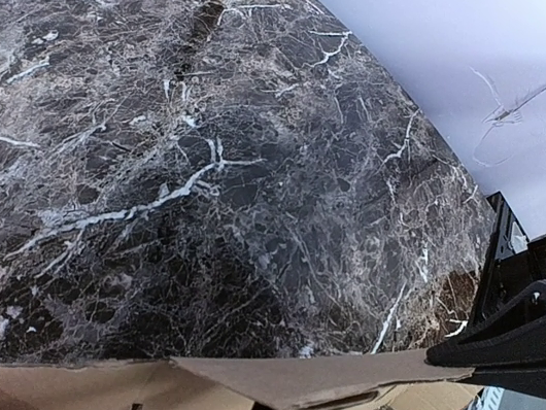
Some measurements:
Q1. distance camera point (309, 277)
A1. 29.5 cm

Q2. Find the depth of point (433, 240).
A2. 40.9 cm

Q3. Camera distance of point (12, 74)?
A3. 23.0 cm

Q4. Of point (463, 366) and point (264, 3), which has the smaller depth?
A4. Point (463, 366)

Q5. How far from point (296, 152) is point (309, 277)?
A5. 12.6 cm

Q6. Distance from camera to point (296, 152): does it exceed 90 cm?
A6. No

